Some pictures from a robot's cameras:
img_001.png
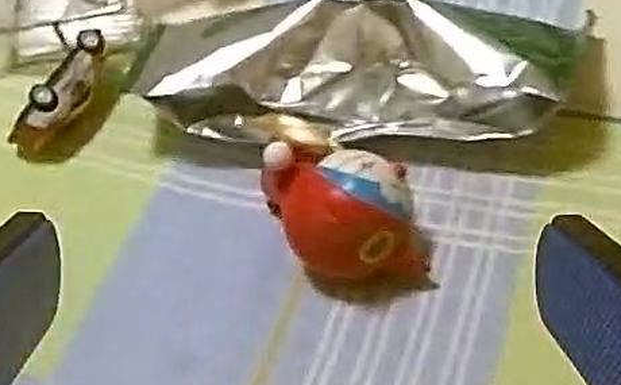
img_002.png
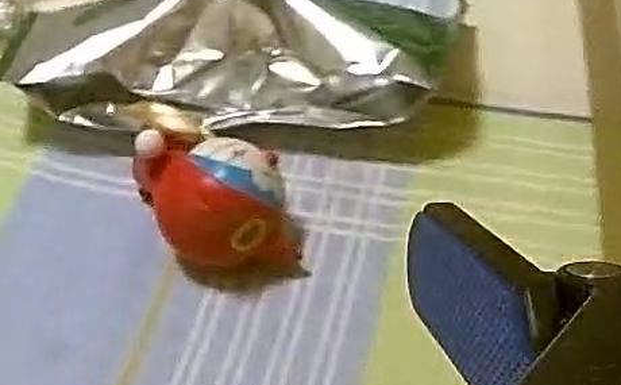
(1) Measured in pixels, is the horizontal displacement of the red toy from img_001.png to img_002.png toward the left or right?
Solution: left
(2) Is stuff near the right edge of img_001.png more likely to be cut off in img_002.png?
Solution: no
